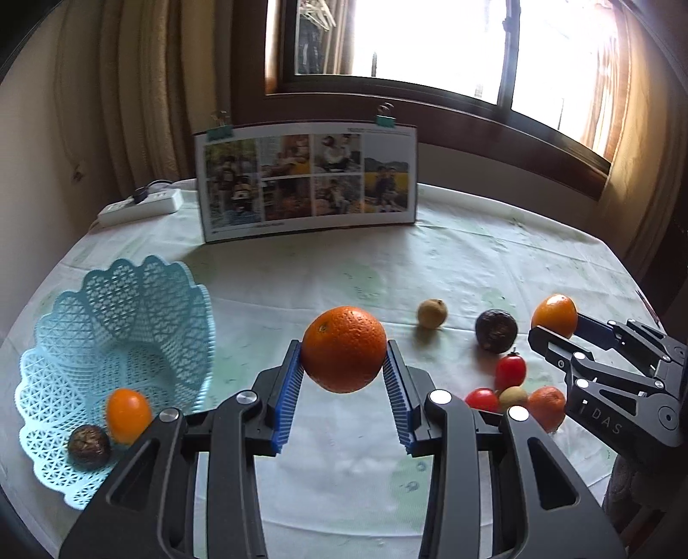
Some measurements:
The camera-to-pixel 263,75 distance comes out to 53.9 cm.
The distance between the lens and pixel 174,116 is 49.6 cm.
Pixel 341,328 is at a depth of 10.4 cm.
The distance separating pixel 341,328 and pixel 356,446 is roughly 9.8 cm.
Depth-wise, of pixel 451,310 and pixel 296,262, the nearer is pixel 451,310.
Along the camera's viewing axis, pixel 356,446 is 14.7 cm out.
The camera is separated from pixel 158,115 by 45.1 cm.
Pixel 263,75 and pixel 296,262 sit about 62.4 cm from each other.
